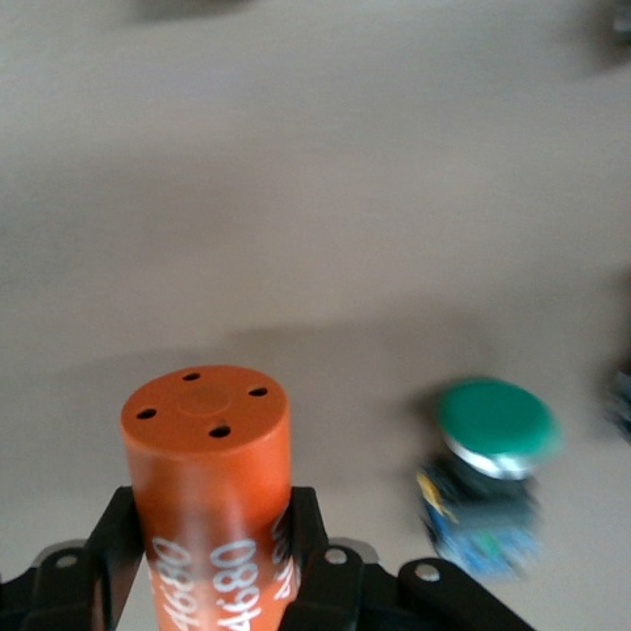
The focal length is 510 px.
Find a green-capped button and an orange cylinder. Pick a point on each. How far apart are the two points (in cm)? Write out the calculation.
Green-capped button: pixel (490, 417), depth ≈ 17.9 cm
Orange cylinder: pixel (205, 427), depth ≈ 12.9 cm
Offset across the image ≈ 9.7 cm
Depth offset = 17.9 - 12.9 = 5.0 cm
Straight-line distance = √(offset across the image² + depth offset²) = √(9.7² + 5.0²) = 10.9 cm
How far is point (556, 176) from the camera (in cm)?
16.2
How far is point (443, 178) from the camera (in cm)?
16.1
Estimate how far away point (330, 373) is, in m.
0.193
